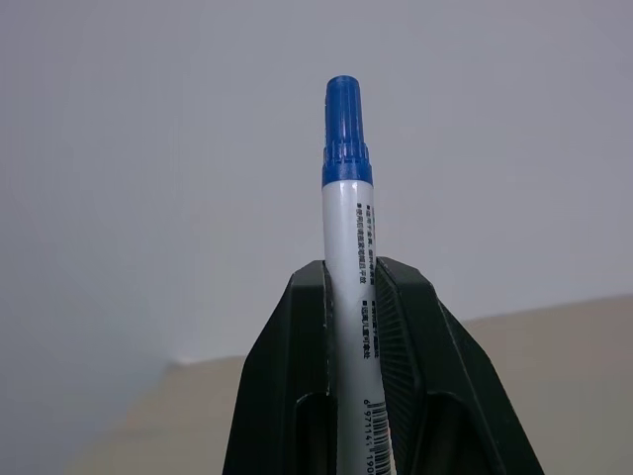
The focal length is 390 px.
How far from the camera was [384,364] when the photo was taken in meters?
0.076

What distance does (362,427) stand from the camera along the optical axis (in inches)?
3.38

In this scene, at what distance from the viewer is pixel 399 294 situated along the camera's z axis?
2.84 inches

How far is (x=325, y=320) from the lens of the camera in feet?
0.223

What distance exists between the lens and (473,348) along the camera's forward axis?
65 mm

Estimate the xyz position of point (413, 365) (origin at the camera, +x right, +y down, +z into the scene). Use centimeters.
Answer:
(1.5, 2.0, 6.1)

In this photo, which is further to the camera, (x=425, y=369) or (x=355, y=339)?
(x=355, y=339)

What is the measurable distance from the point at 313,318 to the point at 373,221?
39 millimetres

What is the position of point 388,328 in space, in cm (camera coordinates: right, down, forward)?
(1.3, 1.7, 7.5)

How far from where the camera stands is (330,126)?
0.103 metres

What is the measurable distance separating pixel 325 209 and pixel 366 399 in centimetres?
4.6

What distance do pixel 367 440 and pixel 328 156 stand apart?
0.068m

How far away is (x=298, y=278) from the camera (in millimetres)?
81

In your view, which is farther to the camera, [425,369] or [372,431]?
[372,431]

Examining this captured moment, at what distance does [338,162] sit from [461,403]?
0.062 meters

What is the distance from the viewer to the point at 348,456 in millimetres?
86

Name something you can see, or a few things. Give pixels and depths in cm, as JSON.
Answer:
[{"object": "blue-capped marker", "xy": [348, 247], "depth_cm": 9.3}]
